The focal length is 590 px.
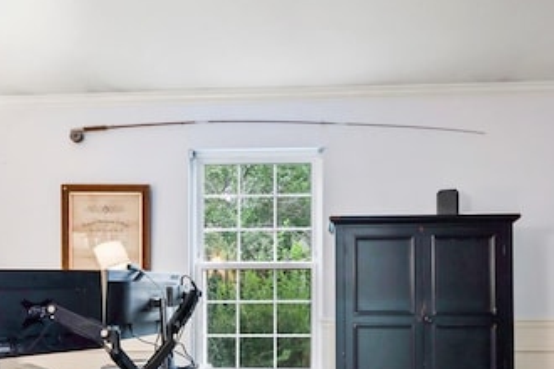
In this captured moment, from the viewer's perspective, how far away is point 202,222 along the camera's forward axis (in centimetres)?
411

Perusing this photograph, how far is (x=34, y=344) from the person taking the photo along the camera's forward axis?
223 cm

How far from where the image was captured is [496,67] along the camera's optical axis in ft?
11.9

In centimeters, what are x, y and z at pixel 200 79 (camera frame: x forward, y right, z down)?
(385, -49, -67)

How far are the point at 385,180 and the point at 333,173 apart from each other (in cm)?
35

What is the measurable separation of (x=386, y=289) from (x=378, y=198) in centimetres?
75

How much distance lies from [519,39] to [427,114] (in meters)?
0.91

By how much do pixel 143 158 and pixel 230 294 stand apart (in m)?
1.11

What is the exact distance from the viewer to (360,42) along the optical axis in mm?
3218

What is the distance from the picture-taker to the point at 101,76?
3771 mm

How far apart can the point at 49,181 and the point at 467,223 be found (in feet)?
9.06

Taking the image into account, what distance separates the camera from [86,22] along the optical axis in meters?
2.95

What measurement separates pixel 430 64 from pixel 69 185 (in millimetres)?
2487

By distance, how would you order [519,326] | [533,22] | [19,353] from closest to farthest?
[19,353] < [533,22] < [519,326]

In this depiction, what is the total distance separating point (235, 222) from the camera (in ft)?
13.5

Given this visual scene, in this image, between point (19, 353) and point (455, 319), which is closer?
point (19, 353)

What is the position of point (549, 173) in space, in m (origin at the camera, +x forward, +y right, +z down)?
(3.88, 1.78, -0.07)

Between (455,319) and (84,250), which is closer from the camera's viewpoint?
(455,319)

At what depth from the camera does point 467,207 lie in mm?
3870

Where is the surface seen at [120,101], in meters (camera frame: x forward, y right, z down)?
(4.13, -1.09, -0.57)

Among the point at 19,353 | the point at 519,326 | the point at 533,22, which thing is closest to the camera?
the point at 19,353

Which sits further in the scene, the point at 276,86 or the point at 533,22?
the point at 276,86

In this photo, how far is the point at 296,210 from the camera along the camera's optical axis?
161 inches
